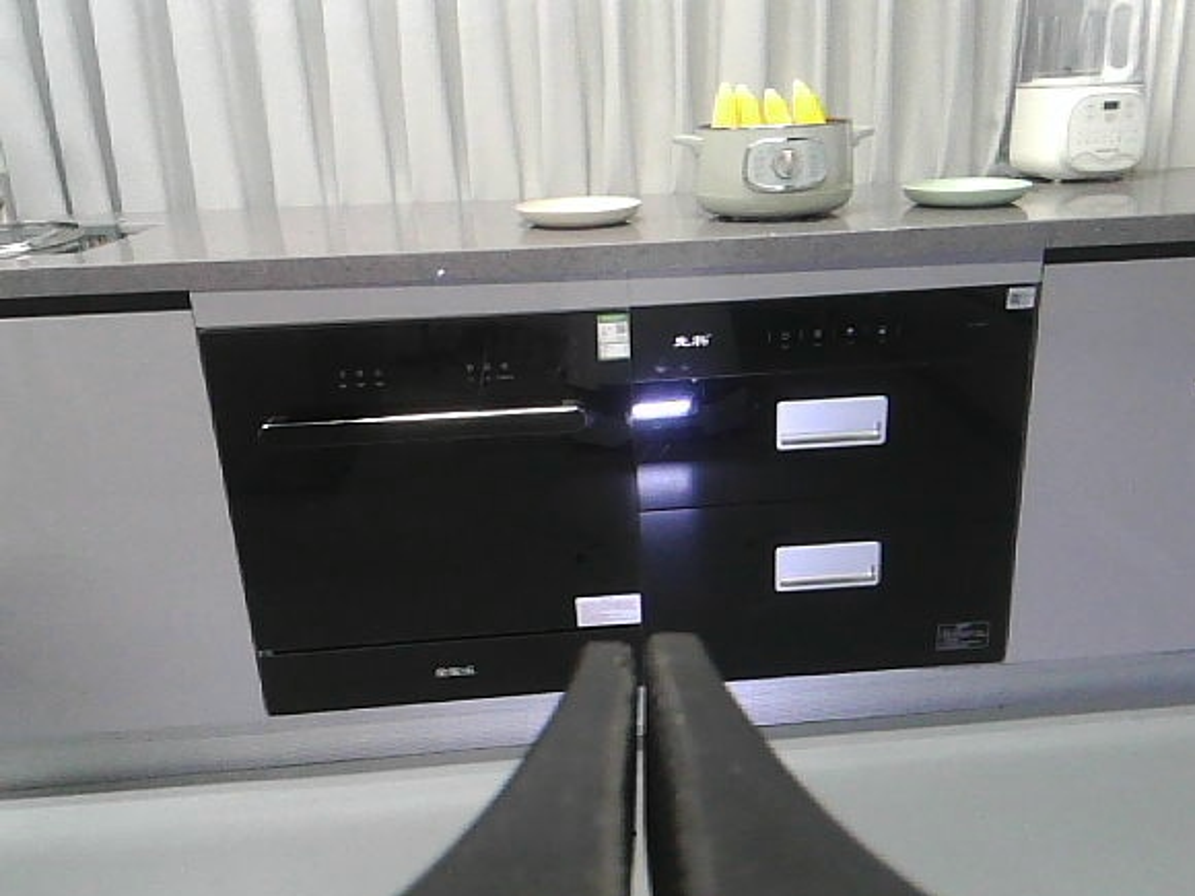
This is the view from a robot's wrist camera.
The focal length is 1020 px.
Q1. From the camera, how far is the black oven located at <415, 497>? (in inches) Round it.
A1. 59

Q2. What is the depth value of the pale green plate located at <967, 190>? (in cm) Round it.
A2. 157

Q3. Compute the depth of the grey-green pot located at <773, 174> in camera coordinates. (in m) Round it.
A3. 1.47

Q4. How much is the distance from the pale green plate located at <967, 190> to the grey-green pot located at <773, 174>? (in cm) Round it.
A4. 33

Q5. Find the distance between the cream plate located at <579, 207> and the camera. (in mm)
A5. 1665

